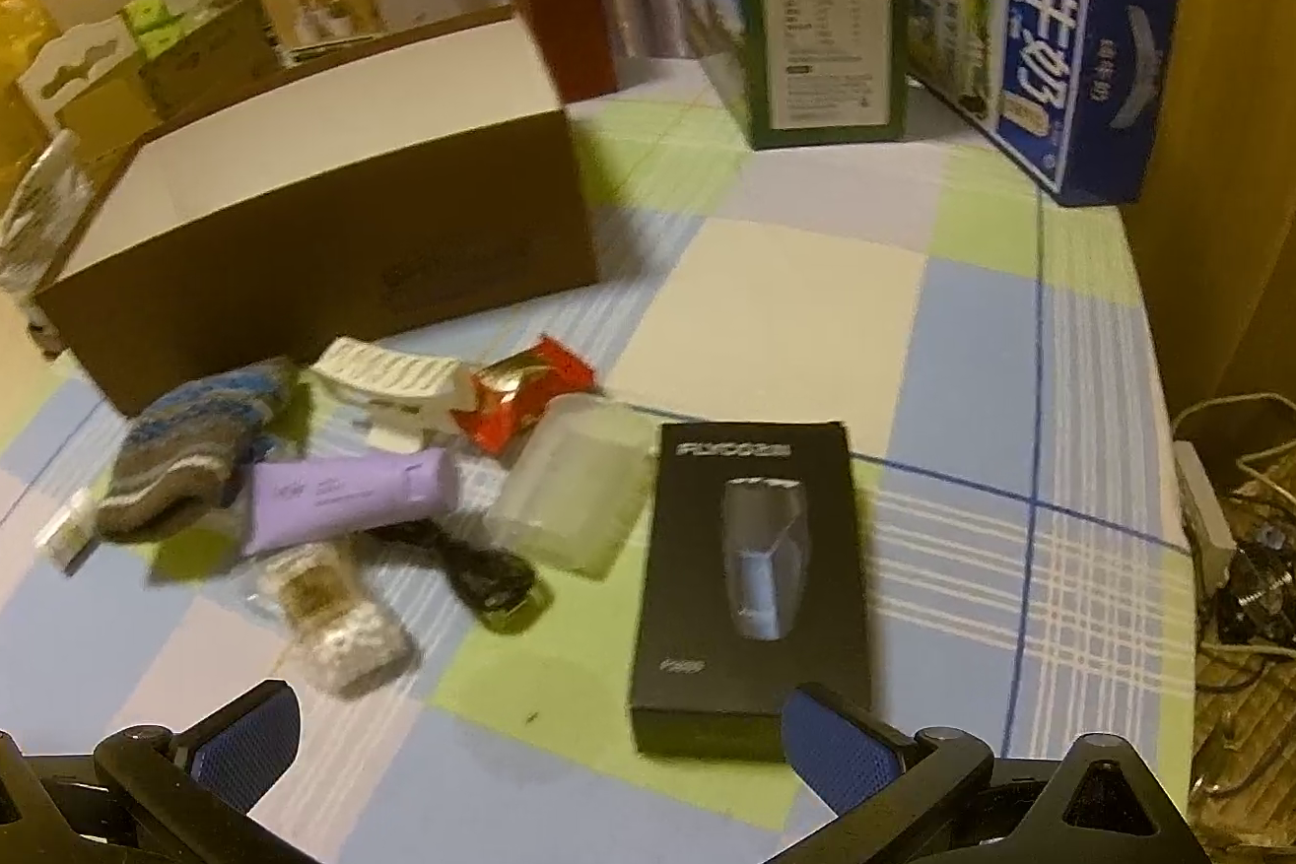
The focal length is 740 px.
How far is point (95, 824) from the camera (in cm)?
7.5
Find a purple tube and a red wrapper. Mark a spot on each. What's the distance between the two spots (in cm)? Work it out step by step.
Purple tube: at (321, 498), depth ≈ 32.0 cm
Red wrapper: at (512, 387), depth ≈ 35.9 cm
Gap in the image plane ≈ 10.1 cm
Depth gap = 35.9 - 32.0 = 3.9 cm
Total distance = sqrt(gap in the image plane^2 + depth gap^2) = sqrt(10.1^2 + 3.9^2) = 10.8 cm
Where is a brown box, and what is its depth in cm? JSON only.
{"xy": [392, 187], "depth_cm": 36.0}
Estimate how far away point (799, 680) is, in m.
0.222
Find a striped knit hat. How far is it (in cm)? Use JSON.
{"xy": [178, 458], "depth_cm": 32.9}
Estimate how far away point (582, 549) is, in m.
0.320
